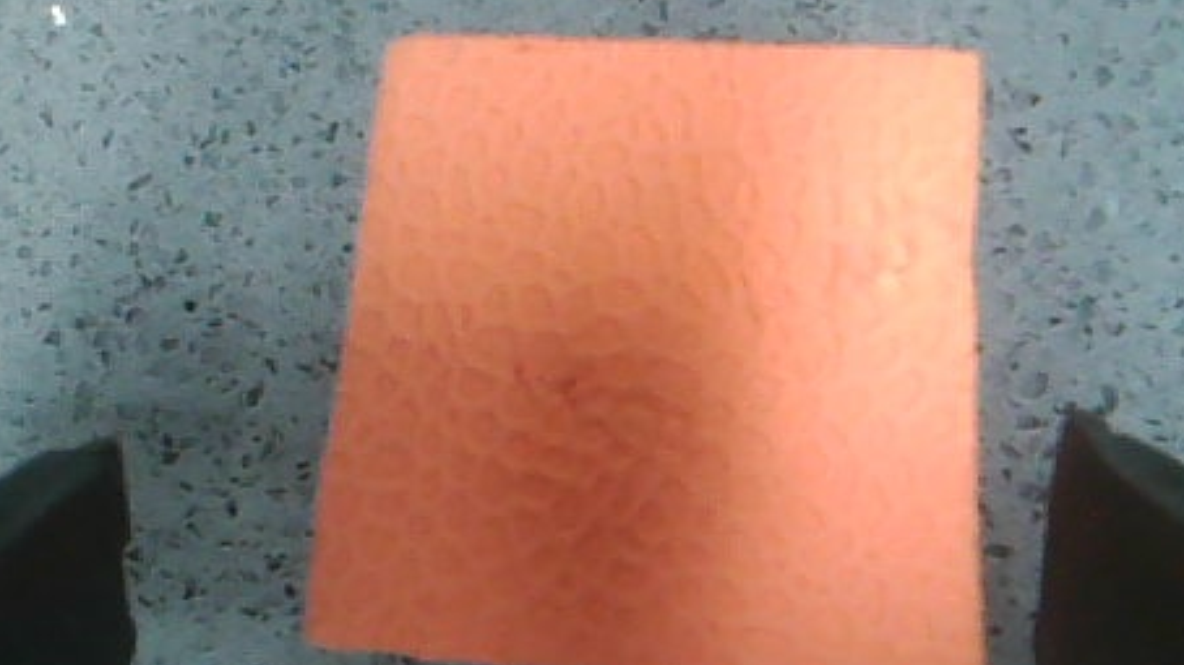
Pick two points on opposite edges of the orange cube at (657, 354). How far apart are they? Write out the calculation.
Actual size: about 5.7 cm
Edges: (350, 329), (974, 380)
Size in pixels = sqrt((974 - 350)^2 + (380 - 329)^2) = 626 px
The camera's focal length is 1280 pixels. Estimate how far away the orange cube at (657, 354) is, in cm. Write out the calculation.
Distance from the camera = focal length * actual size / size in pixels = 1280 * 5.7 / 626 = 11.7 cm
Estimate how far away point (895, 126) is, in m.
0.12
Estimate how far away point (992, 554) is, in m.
0.17
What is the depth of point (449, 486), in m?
0.12
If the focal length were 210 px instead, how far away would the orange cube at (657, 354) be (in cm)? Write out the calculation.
Distance from the camera = focal length * actual size / size in pixels = 210 * 5.7 / 626 = 1.9 cm
